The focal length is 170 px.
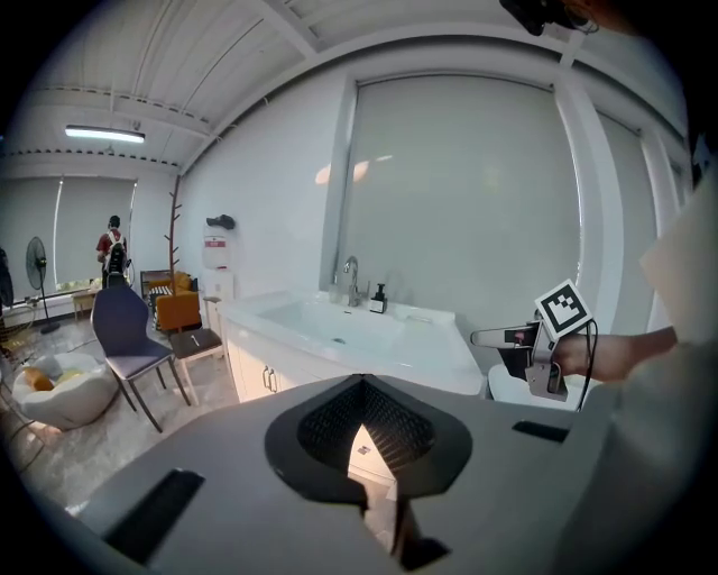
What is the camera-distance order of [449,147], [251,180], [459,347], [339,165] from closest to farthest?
[459,347]
[449,147]
[339,165]
[251,180]

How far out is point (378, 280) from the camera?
3.374ft

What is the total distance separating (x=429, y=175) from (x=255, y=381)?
56.40 inches

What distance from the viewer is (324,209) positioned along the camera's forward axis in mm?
959

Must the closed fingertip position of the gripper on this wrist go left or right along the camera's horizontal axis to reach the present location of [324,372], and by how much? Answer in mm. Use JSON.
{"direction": "left", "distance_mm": 113}

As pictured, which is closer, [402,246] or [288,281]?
[402,246]

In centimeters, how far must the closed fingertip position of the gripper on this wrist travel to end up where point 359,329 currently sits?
71.9

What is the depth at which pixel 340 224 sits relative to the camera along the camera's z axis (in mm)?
1099

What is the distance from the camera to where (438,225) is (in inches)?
33.95

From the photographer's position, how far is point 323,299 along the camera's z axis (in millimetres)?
964

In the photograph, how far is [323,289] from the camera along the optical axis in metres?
1.07

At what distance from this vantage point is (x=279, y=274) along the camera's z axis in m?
1.16

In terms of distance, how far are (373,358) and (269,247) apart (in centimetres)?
116.2

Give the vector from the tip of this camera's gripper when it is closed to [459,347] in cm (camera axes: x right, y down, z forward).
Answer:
(32.1, 14.2, 37.9)

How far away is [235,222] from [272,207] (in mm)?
595

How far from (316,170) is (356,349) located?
1099mm

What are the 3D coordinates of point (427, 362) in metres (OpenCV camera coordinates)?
(0.184, 0.199, 0.412)

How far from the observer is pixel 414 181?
2.898 ft

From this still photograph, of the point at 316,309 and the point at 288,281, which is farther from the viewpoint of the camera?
the point at 288,281

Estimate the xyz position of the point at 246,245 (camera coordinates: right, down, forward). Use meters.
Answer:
(-1.001, -0.377, 1.322)

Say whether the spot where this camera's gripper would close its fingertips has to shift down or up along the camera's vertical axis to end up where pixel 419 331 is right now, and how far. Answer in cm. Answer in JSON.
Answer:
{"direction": "down", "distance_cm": 12.5}

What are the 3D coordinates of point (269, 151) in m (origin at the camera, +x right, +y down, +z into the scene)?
(-0.780, -1.200, 1.142)

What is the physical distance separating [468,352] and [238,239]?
1.86m

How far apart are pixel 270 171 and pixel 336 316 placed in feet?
4.24

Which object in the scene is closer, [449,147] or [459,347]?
[459,347]

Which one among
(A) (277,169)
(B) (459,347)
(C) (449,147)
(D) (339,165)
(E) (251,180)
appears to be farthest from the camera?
(E) (251,180)

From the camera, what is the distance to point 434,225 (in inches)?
34.26
